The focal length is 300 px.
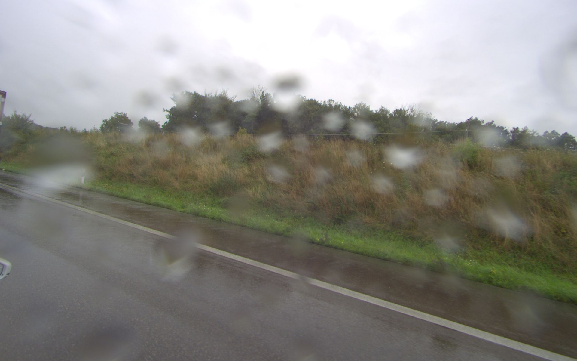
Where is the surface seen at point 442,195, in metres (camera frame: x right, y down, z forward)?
(5.76, 0.26, 11.17)

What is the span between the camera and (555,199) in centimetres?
1049

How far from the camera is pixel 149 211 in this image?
13.8 meters

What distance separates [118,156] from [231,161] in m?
13.3

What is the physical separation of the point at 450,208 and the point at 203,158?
635 inches

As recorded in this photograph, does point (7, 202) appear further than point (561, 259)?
Yes

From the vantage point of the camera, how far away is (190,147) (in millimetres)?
22494

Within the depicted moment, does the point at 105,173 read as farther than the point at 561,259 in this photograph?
Yes

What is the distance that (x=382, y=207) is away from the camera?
39.3 feet

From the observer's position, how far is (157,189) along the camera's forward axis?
18.1m

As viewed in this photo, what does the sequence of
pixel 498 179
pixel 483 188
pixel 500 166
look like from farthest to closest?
pixel 500 166 → pixel 498 179 → pixel 483 188

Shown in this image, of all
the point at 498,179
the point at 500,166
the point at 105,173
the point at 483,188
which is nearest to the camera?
the point at 483,188

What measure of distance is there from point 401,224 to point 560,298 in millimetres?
5560

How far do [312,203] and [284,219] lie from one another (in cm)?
153

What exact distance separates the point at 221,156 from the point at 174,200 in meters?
5.17

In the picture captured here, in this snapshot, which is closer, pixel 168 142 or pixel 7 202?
pixel 7 202

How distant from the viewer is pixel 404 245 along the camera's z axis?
10.0m

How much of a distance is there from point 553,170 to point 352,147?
30.5 ft

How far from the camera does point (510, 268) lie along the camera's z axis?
7.89 meters

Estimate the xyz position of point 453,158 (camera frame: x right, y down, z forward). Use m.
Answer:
(8.02, -1.42, 14.56)

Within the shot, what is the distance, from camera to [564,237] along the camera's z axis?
30.4 ft

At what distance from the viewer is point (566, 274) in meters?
8.35

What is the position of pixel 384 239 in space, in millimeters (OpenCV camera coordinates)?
(3327, 1718, 10441)
